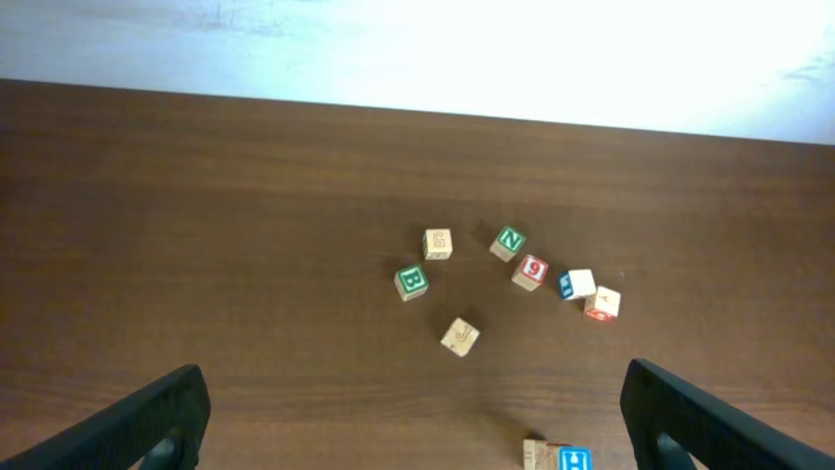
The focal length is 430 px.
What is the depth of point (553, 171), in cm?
63.8
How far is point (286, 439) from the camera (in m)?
0.44
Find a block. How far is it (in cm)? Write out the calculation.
Pixel: (458, 336)
Opposite edges: (451, 350), (469, 324)
Apparent span = √((469 - 451)² + (350 - 324)²) = 32 px
True span ≈ 3.6 cm
Depth = focal length · true span / apparent span = 430 · 3.6 / 32 = 48.4 cm
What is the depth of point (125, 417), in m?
0.07
